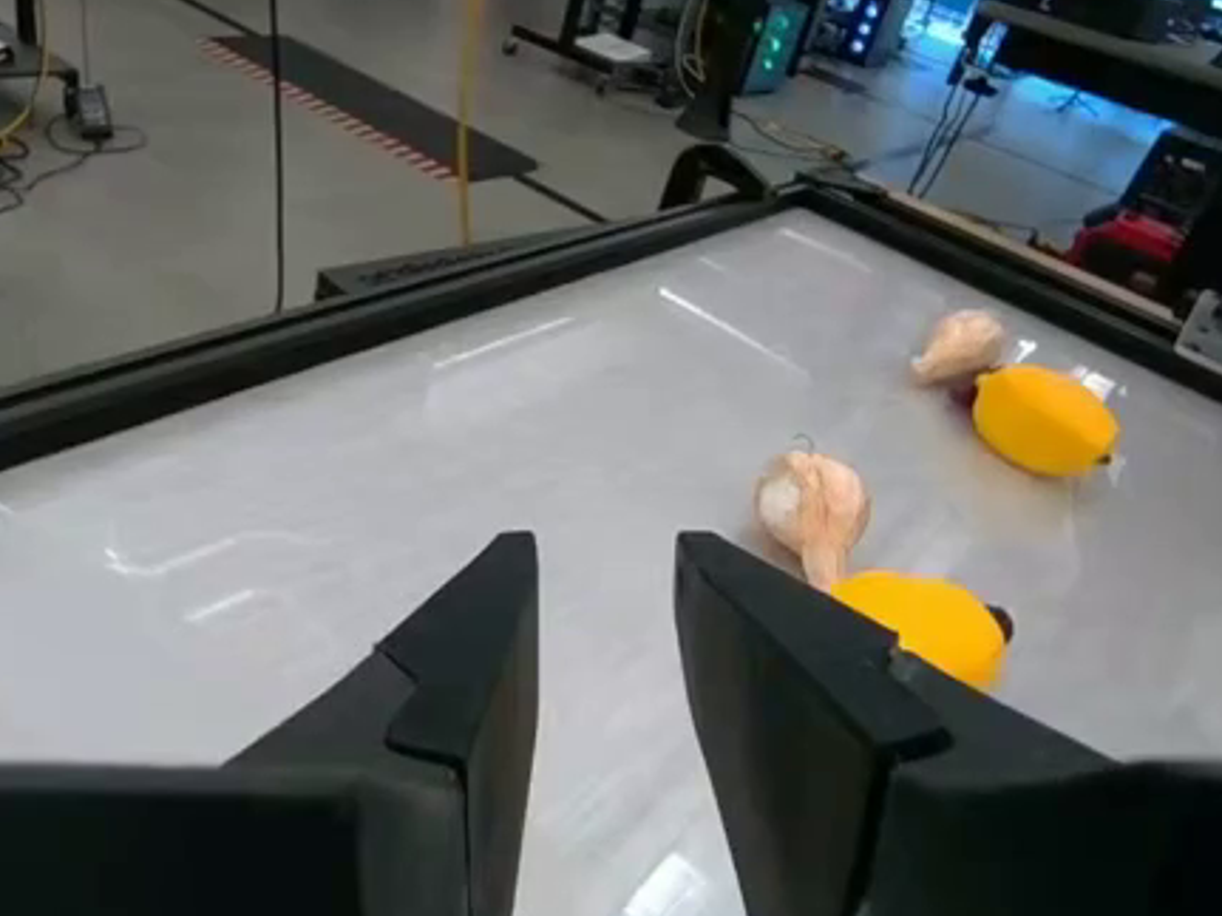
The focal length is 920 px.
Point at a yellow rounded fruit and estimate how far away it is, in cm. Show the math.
Pixel: (1044, 421)
Opposite edges: (1019, 466), (1064, 375)
Size in the image = √((1064 − 1019)² + (466 − 375)²) = 102 px
True size ≈ 5.1 cm
Distance = focal length × true size / size in the image = 920 × 5.1 / 102 = 46.0 cm
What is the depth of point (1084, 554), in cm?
40.6
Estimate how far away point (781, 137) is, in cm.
366.3
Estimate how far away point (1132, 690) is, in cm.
33.9
